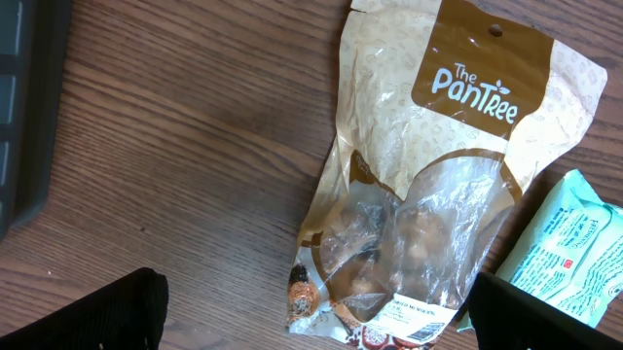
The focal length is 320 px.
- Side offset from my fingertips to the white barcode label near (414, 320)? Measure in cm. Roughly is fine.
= right: 6
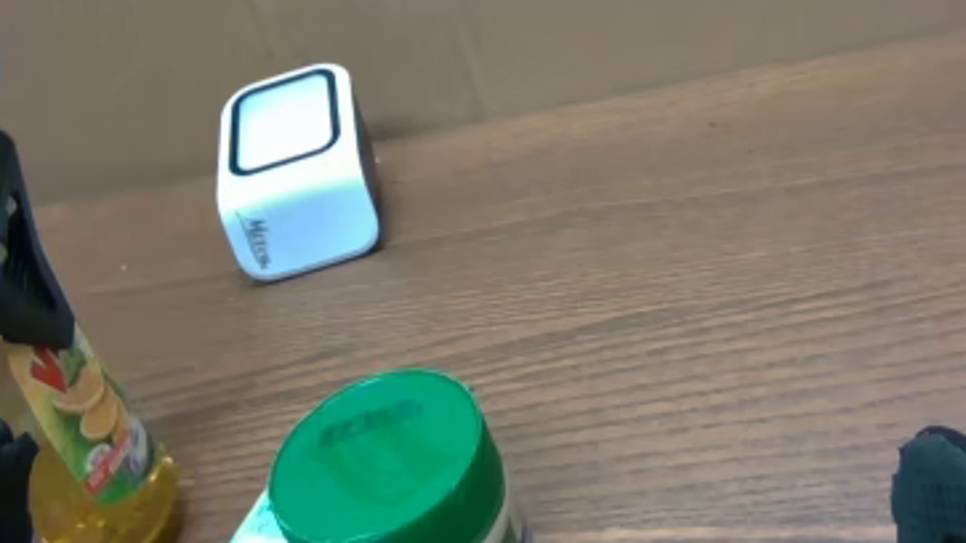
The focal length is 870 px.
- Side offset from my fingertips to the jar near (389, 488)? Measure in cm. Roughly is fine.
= left: 3
